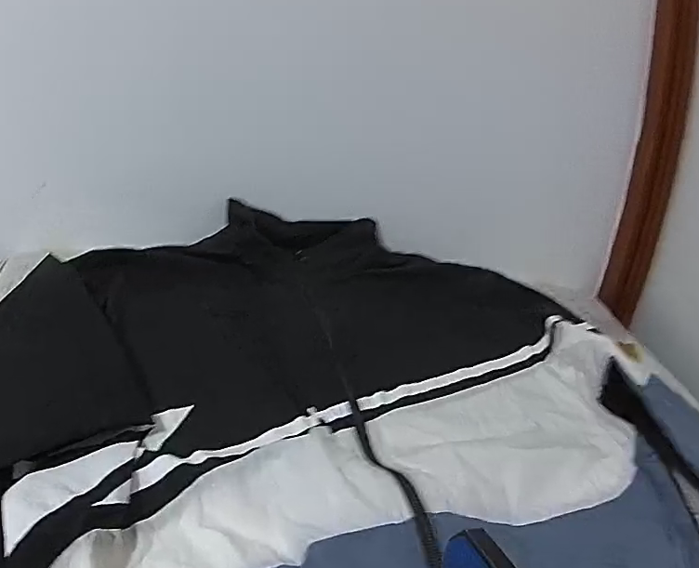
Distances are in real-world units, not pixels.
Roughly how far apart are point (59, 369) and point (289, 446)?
19.4 centimetres

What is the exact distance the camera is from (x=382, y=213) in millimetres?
763

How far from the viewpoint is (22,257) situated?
623 millimetres

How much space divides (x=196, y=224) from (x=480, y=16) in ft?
1.541

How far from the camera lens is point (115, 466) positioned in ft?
1.119

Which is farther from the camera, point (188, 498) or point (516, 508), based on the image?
point (516, 508)

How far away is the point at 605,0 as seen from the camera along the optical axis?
28.27 inches

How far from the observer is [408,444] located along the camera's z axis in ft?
1.480

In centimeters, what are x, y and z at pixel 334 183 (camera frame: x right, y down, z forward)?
(-1.6, -12.8, 72.8)

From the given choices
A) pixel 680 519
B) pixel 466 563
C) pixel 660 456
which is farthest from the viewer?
pixel 660 456

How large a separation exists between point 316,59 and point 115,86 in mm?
241

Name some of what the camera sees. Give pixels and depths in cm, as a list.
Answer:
- jacket (307,561): 30.7 cm

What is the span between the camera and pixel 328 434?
0.433 metres

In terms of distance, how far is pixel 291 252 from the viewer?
717mm

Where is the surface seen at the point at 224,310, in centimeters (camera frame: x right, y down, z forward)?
(-13.1, 2.7, 58.8)

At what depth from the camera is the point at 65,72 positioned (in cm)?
58.1

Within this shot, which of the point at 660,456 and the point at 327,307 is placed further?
the point at 327,307

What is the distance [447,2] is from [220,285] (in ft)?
1.529
